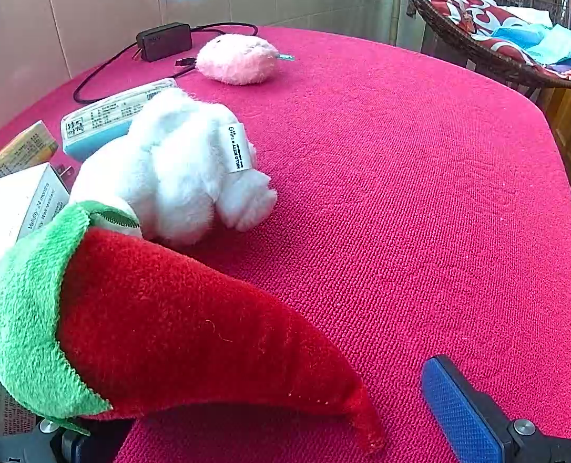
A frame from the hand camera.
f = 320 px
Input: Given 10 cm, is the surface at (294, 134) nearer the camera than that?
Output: Nope.
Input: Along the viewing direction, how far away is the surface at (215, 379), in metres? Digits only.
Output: 0.069
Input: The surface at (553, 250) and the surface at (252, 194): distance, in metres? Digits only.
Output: 0.180
